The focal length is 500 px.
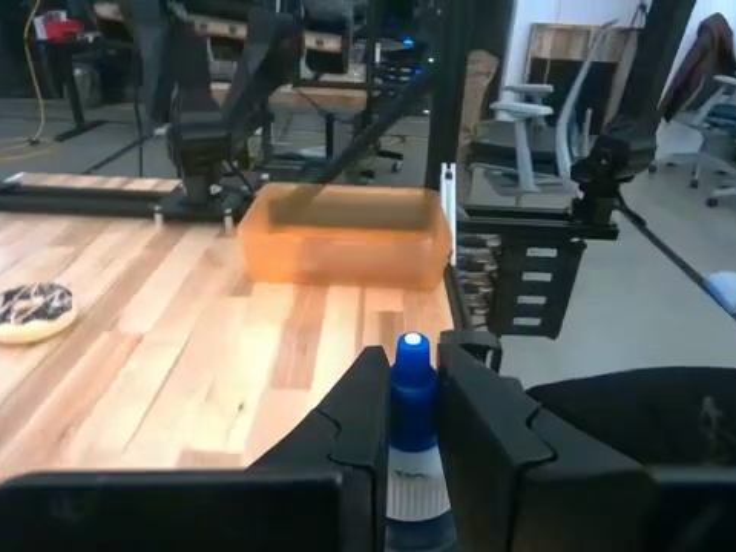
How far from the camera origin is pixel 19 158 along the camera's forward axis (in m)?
3.783

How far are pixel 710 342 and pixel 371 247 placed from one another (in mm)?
2146

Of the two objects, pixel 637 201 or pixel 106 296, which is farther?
pixel 637 201

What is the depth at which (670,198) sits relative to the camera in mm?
3783

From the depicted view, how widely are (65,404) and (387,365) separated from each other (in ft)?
1.392

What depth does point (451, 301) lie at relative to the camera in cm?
59.2

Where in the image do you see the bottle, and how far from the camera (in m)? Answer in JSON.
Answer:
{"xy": [411, 402], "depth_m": 0.096}

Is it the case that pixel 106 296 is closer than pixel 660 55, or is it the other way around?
pixel 106 296

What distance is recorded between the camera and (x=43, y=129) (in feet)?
14.672

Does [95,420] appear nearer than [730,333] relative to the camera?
Yes

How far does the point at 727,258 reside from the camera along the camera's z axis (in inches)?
111.90

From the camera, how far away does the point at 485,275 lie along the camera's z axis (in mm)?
817

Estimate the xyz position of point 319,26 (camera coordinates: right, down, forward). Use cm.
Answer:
(-3.3, -16.9, 33.7)

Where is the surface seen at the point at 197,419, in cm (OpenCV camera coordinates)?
(-14.1, 11.9, 40.9)

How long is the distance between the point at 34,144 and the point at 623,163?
4756mm

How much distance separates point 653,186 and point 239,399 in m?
4.459

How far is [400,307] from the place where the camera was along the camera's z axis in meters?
0.576

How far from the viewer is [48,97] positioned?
480.2 centimetres
